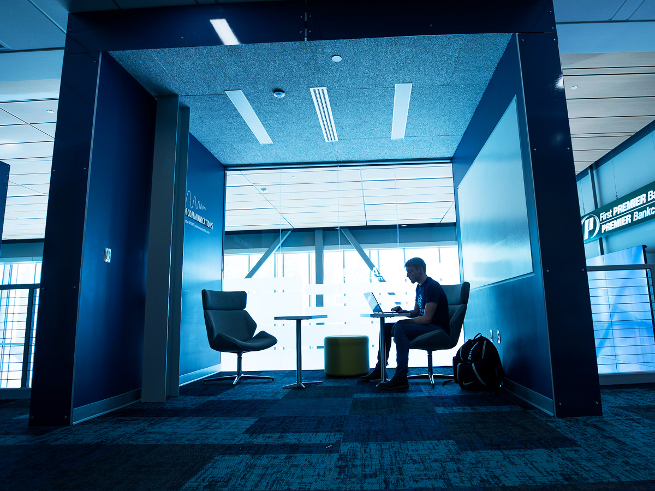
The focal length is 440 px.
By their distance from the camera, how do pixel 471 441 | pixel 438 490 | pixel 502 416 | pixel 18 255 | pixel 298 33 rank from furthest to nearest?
1. pixel 18 255
2. pixel 298 33
3. pixel 502 416
4. pixel 471 441
5. pixel 438 490

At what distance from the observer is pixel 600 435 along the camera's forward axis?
8.33 feet

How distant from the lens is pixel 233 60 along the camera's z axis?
4.01 metres

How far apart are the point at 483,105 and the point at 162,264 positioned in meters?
3.74

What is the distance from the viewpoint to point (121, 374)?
12.8 feet

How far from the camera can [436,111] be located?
5.10 metres

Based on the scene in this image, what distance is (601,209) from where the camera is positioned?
26.3ft

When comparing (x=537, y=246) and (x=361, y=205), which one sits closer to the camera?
(x=537, y=246)

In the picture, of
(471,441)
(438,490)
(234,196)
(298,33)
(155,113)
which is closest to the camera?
(438,490)

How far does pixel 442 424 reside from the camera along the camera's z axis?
2880 millimetres

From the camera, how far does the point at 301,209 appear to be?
21.6ft

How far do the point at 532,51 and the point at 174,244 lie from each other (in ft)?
12.2

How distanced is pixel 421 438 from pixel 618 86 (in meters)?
5.23

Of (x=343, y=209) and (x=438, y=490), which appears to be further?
(x=343, y=209)

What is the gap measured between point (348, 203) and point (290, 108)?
88.8 inches

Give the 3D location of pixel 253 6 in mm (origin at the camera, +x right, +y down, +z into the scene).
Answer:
(-631, -2038, 3726)

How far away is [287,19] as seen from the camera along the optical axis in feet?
12.1

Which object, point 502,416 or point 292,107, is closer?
point 502,416

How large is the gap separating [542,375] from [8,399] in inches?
194

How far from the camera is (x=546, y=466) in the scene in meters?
2.04

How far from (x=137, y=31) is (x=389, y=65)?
226 centimetres

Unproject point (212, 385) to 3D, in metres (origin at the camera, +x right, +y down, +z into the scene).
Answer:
(-1.30, 1.59, 4.93)

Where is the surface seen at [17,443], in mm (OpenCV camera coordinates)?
(-1895, 1211, 2651)
